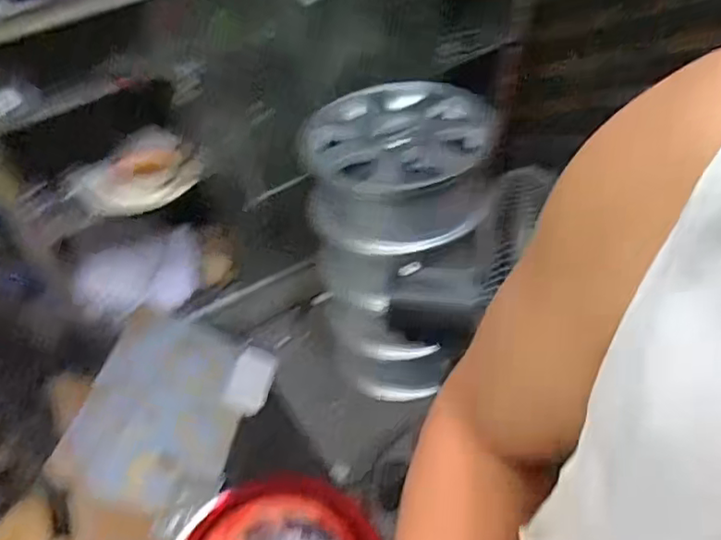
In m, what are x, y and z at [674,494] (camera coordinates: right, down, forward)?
(0.101, 0.072, 0.203)

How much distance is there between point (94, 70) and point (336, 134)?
2.077ft

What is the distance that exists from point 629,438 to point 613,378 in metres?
0.02

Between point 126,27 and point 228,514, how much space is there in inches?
41.47

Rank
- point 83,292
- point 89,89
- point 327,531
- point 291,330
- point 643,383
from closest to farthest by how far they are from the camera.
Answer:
point 643,383, point 327,531, point 89,89, point 83,292, point 291,330

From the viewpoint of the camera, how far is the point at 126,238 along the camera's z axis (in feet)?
5.76

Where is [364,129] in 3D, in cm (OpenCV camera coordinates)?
(0.9, -30.6, 137.8)

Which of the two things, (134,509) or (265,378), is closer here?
(134,509)

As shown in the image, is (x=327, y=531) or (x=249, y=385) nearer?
(x=327, y=531)

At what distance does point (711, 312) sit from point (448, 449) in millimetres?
227

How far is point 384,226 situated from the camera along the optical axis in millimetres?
1287

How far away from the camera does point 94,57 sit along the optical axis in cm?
148.1

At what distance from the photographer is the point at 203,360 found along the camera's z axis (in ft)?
6.21

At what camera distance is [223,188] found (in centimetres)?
171.4

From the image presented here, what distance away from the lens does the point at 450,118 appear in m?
1.36

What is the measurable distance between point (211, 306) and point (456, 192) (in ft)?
2.88

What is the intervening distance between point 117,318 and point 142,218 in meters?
0.31

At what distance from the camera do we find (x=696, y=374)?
195mm

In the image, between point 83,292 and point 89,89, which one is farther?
point 83,292

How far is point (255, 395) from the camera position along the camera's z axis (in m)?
1.93

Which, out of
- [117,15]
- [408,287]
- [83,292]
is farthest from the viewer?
[83,292]

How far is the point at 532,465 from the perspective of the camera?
0.38 meters

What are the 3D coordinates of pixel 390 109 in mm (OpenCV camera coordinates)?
(70, -372, 1462)
